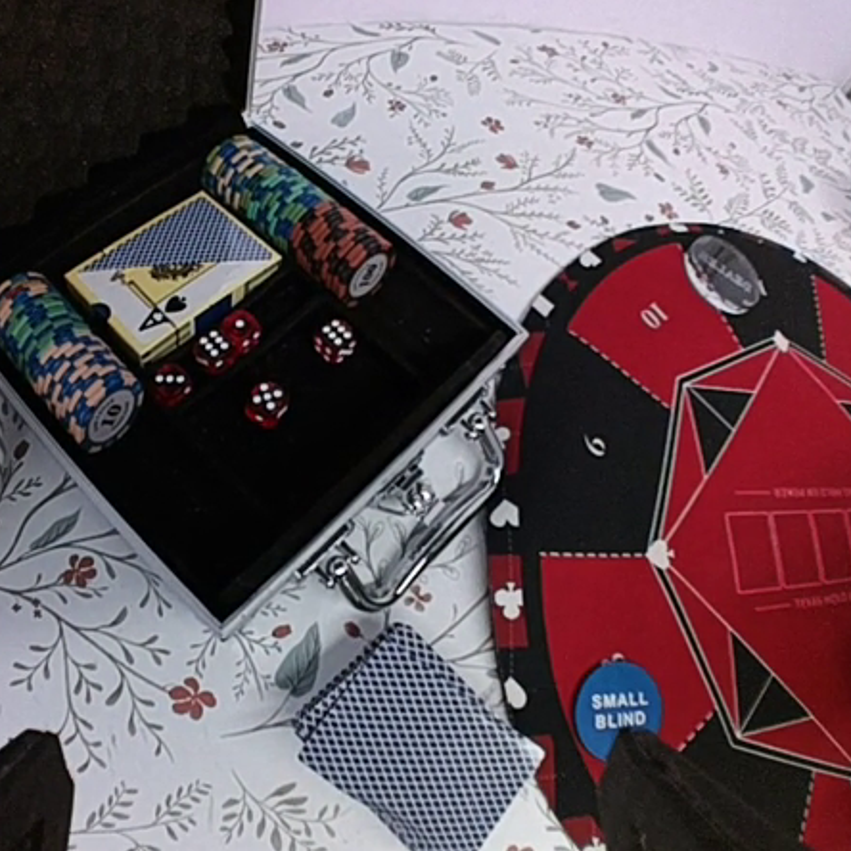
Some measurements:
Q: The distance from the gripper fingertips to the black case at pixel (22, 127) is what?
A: Close to 28.2 centimeters.
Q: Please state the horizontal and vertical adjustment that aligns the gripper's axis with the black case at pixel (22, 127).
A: Shift 14.0 centimeters left and 10.9 centimeters up.
